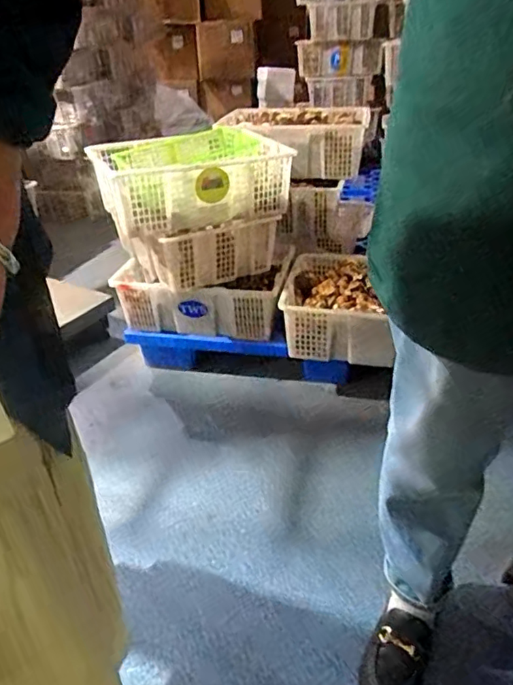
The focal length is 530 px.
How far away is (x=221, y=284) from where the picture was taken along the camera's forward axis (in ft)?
4.60

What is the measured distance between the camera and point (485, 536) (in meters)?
1.01

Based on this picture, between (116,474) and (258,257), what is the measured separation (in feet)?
2.17

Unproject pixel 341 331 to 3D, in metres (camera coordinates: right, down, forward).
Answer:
(0.207, -0.026, 1.304)

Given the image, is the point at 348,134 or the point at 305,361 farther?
the point at 348,134

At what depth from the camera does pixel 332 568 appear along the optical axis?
1.01 metres

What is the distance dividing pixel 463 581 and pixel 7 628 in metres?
0.79

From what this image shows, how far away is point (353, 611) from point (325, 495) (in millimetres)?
256

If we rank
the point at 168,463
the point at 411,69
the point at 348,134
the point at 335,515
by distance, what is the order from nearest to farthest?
the point at 411,69
the point at 335,515
the point at 168,463
the point at 348,134

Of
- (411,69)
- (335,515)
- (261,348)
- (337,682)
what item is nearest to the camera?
(411,69)

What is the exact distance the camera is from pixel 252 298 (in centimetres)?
142.0

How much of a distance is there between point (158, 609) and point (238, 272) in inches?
32.32

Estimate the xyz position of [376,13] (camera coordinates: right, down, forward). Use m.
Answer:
(0.563, -1.539, 2.505)

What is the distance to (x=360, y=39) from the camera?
2517mm

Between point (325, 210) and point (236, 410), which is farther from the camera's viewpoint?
point (325, 210)

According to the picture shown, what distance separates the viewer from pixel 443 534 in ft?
2.42

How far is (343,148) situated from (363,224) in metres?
0.49

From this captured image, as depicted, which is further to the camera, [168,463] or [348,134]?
[348,134]

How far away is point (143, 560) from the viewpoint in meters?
1.04

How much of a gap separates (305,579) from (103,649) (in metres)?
0.46

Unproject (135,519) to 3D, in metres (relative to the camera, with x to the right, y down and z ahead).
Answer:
(-0.255, 0.374, 1.129)

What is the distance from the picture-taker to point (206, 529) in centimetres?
111.0

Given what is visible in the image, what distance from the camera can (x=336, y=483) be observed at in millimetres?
1200
